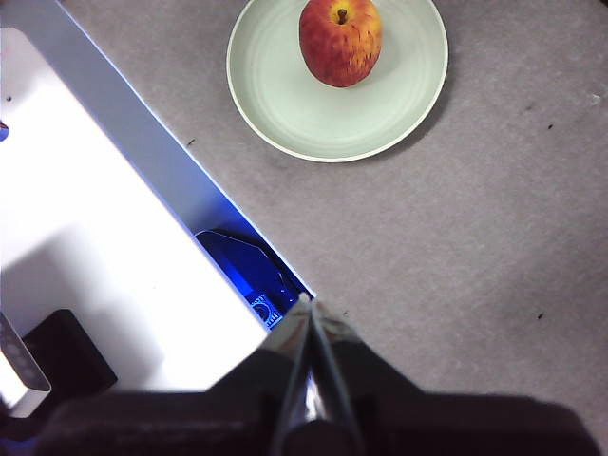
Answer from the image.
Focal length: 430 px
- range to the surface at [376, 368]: 8.9 cm
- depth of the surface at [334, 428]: 6.4 cm
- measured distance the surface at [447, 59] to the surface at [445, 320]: 24.1 cm
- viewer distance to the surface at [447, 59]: 40.5 cm
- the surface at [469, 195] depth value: 38.2 cm
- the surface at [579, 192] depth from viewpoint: 37.2 cm
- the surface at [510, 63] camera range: 39.8 cm
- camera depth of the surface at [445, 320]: 36.6 cm
